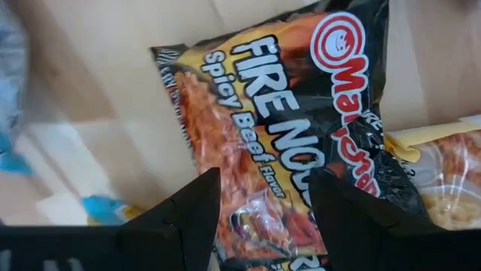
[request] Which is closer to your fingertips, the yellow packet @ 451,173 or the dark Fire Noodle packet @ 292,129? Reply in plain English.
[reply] Of the yellow packet @ 451,173 and the dark Fire Noodle packet @ 292,129, the one the claw is nearest to is the dark Fire Noodle packet.
